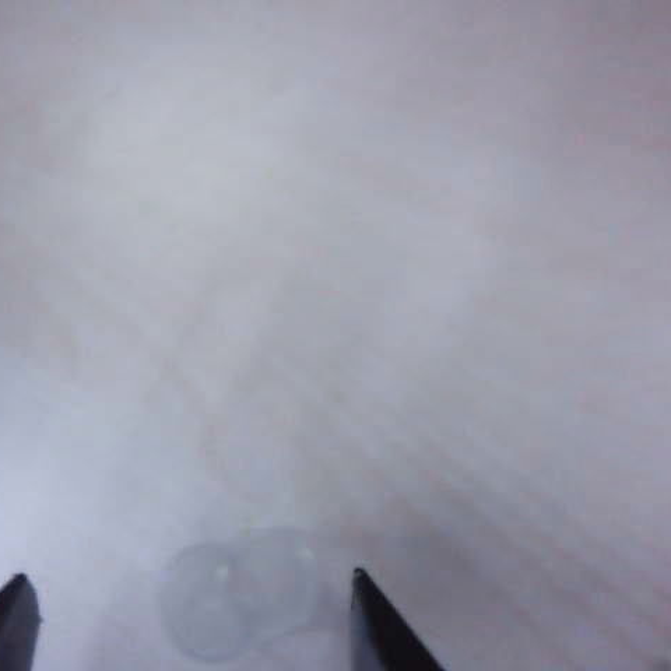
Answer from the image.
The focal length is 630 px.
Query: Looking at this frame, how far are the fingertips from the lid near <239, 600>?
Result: About 47 millimetres from the lid near <239, 600>.
